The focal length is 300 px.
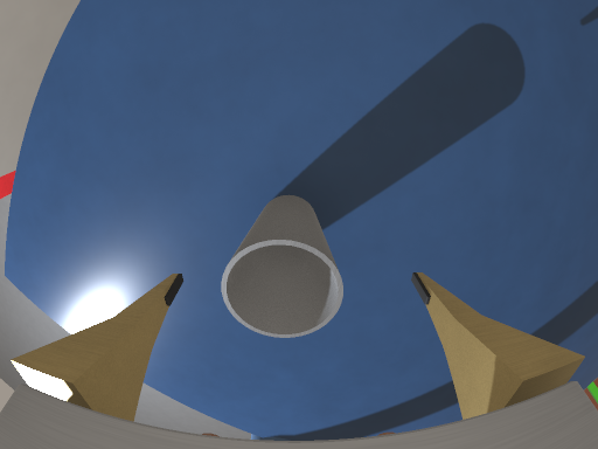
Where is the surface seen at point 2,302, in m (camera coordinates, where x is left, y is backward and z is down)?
(2.406, -1.525, 0.631)

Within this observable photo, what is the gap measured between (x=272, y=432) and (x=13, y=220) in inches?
19.75

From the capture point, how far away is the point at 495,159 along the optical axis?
0.235m

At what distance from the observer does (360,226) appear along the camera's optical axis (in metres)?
0.263

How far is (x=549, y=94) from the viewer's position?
205 mm

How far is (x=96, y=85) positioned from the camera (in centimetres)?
20.9

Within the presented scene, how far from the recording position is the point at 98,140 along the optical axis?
0.755ft

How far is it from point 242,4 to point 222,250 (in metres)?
0.217

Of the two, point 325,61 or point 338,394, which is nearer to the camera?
point 325,61

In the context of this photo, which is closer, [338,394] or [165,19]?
[165,19]

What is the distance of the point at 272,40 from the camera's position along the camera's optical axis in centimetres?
20.1

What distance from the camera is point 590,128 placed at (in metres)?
0.213

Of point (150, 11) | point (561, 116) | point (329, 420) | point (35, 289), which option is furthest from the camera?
point (329, 420)

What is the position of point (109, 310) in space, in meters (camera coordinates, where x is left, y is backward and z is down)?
(0.237, -0.312, 0.107)

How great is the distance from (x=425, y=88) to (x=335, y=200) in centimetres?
12.3

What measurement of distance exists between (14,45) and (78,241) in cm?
36.8

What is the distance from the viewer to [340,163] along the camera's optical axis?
0.241 meters
